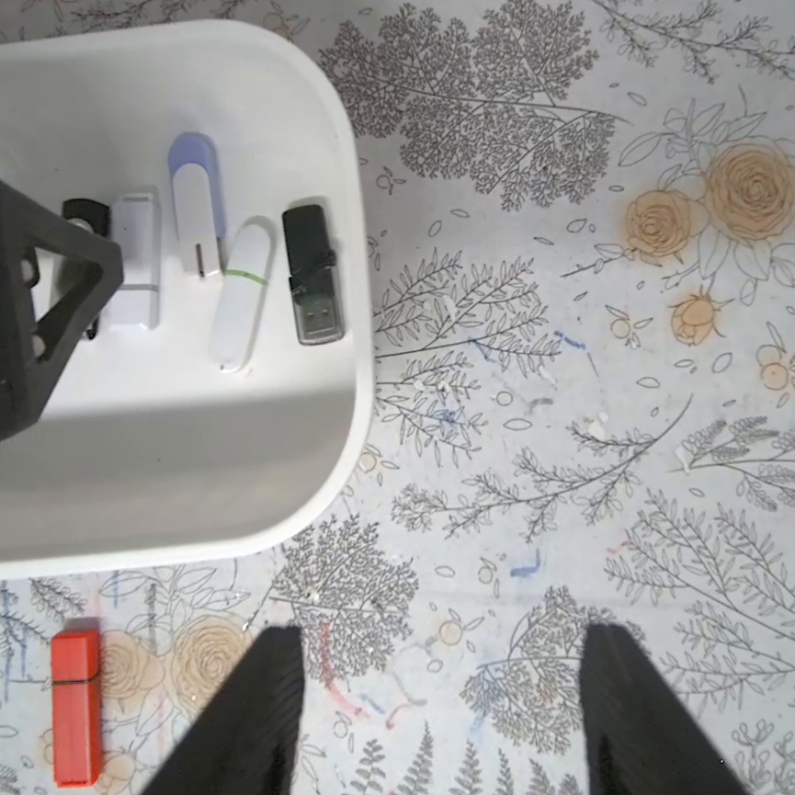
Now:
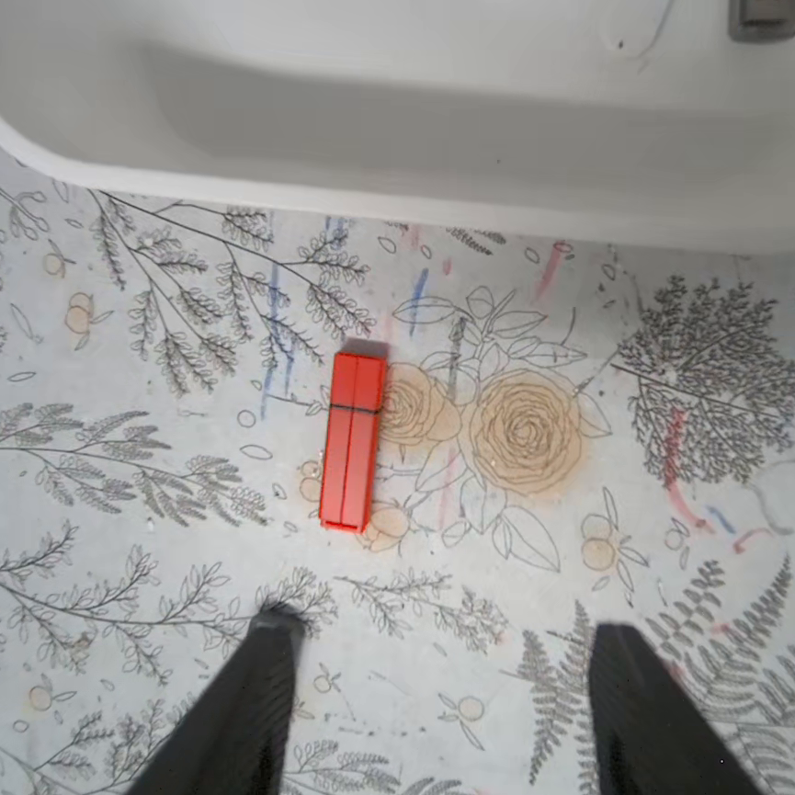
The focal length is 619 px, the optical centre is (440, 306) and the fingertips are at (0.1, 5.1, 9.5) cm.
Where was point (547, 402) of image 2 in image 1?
[226, 638]
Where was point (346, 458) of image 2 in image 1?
[71, 724]
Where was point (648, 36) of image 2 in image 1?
[242, 354]
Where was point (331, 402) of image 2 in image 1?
[53, 679]
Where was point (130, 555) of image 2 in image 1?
out of view
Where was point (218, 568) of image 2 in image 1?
out of view
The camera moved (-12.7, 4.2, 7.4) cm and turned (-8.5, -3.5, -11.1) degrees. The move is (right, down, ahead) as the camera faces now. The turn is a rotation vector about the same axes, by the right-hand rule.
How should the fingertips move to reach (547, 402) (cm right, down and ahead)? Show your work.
Match in image 1: (226, 638)
Lens distortion: small
Corrected for the turn = (226, 638) rotated by (8.5, 3.5, 11.1) degrees = (232, 484)
Disparity in x = 232 − 547 = -315 px
Pixels from centre = 232 − 440 = -208 px
Depth = (focal length × move right − pixels from centre × move ahead) / disparity = (619 × (-12.7) − (-208) × 7.4) / (-315) = (-7861.3 − (-1539.2)) / (-315) = -6322.1 / (-315) = 20.1 cm
Right of the camera ≈ 3.5 cm
Down from the camera ≈ 2.9 cm
From the fingertips = (right, down, depth) − fingertips = (3.5, 2.9, 20.1) − (0.1, 5.1, 9.5) = (3.4, -2.2, 10.6) cm
Is that point where the fingertips would close? no
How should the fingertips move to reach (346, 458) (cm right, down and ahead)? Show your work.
Match in image 1: (71, 724)
Lens distortion: small
Corrected for the turn = (71, 724) rotated by (8.5, 3.5, 11.1) degrees = (88, 526)
Disparity in x = 88 − 346 = -258 px
Pixels from centre = 88 − 440 = -352 px
Depth = (focal length × move right − pixels from centre × move ahead) / disparity = (619 × (-12.7) − (-352) × 7.4) / (-258) = (-7861.3 − (-2604.8)) / (-258) = -5256.5 / (-258) = 20.4 cm
Right of the camera ≈ -3.1 cm
Down from the camera ≈ 4.7 cm
From the fingertips = (right, down, depth) − fingertips = (-3.1, 4.7, 20.4) − (0.1, 5.1, 9.5) = (-3.2, -0.4, 10.9) cm
Is that point where the fingertips would close? no
